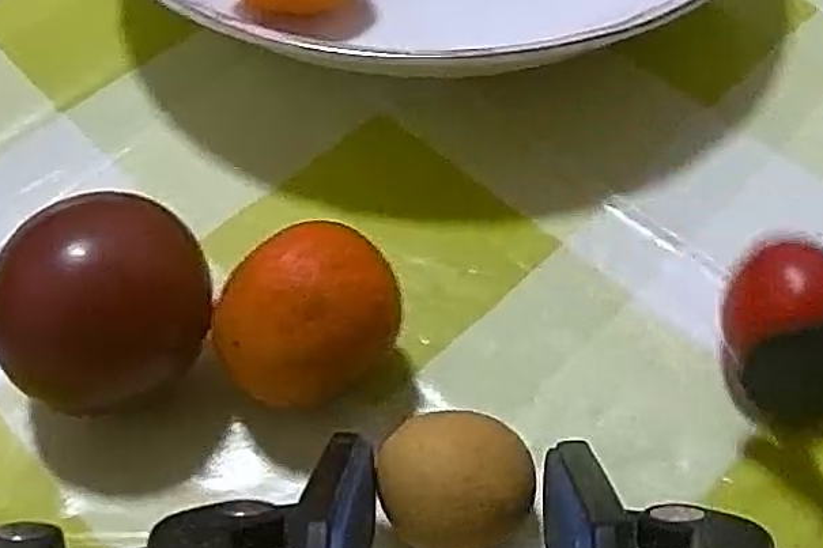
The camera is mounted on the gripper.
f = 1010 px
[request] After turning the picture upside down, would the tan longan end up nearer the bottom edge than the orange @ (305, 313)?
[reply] no
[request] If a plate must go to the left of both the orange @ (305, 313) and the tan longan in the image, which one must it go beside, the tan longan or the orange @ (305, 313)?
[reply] the orange
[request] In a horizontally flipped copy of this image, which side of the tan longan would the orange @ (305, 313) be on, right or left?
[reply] right
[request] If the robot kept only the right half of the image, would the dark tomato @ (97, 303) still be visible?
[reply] no
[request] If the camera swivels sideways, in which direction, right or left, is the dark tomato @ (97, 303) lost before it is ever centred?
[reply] right
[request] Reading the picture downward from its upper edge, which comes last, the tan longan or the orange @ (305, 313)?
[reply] the tan longan
